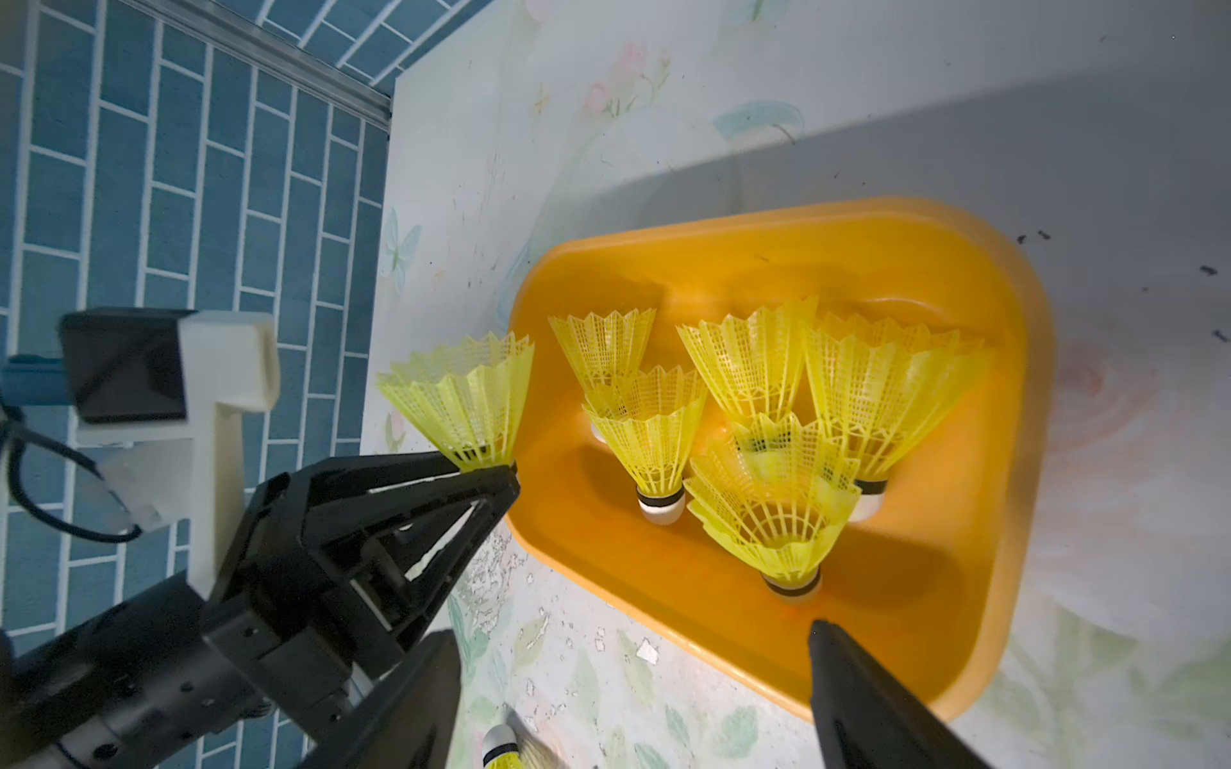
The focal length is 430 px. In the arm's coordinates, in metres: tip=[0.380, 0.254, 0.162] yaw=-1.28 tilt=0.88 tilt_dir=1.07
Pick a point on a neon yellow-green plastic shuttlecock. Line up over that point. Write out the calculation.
Neon yellow-green plastic shuttlecock: pixel (745, 354)
Going straight down, the gripper lands at: (787, 561)
Error right in the image: about -0.016 m
Error up in the image: about 0.080 m
Image right, in the arm's axes = (cos(yaw), sin(yaw)) = (cos(-1.28), sin(-1.28)) = (0.287, -0.958)
Image up, in the arm's axes = (-sin(yaw), cos(yaw)) = (0.958, 0.287)
Move = error right * image right + error up * image up = -0.016 * (0.287, -0.958) + 0.080 * (0.958, 0.287) = (0.072, 0.038) m
Goal = tip + move = (0.380, 0.254) + (0.072, 0.038) = (0.452, 0.292) m
Length of the move = sqrt(0.072^2 + 0.038^2) = 0.081 m
Lined up to begin with (within 0.02 m)? 0.081 >= 0.02, so no
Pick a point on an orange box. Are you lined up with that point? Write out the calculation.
Orange box: pixel (921, 572)
Going straight down, the gripper lands at: (787, 561)
Error right in the image: about 0.038 m
Error up in the image: about -0.007 m
Image right, in the arm's axes = (cos(yaw), sin(yaw)) = (cos(-1.28), sin(-1.28)) = (0.287, -0.958)
Image up, in the arm's axes = (-sin(yaw), cos(yaw)) = (0.958, 0.287)
Move = error right * image right + error up * image up = 0.038 * (0.287, -0.958) + (-0.007) * (0.958, 0.287) = (0.004, -0.038) m
Goal = tip + move = (0.380, 0.254) + (0.004, -0.038) = (0.384, 0.216) m
Length of the move = sqrt(0.004^2 + (-0.038)^2) = 0.038 m
Lined up (within 0.02 m)? 0.038 >= 0.02, so no
